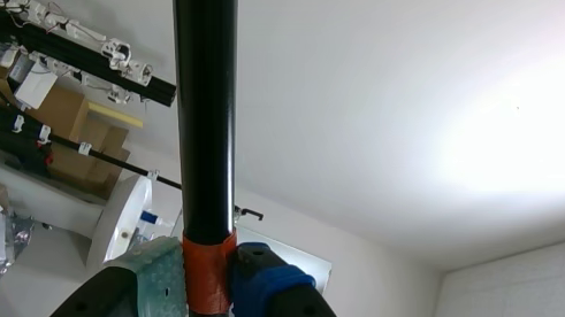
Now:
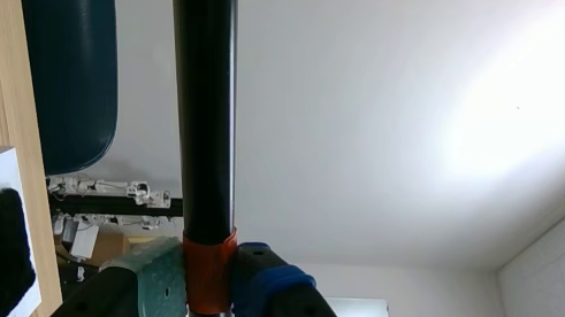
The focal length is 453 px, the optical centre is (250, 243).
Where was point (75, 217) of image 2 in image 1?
[32, 55]
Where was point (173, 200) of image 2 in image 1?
[153, 79]
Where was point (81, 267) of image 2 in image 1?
[21, 116]
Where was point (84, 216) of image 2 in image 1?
[43, 58]
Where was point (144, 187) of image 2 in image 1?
[125, 51]
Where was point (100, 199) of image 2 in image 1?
[68, 44]
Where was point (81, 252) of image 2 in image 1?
[27, 98]
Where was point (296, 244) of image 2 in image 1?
[267, 176]
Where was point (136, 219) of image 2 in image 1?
[104, 85]
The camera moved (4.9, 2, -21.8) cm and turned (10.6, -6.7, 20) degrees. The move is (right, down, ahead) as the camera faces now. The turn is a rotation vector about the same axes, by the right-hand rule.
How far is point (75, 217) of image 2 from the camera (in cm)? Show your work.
Match in image 1: (32, 55)
Lens distortion: small
With the camera's turn undone = (32, 55) rotated by (-10.6, 6.7, -20) degrees = (69, 220)
Disparity in x = 69 − 75 = -6 px, too small to triangulate
Depth by eye ≈ 205.7 cm
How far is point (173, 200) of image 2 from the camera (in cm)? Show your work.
Match in image 1: (153, 79)
Lens distortion: small
With the camera's turn undone = (153, 79) rotated by (-10.6, 6.7, -20) degrees = (176, 201)
Disparity in x = 176 − 173 = 3 px, too small to triangulate
Depth by eye ≈ 191.8 cm
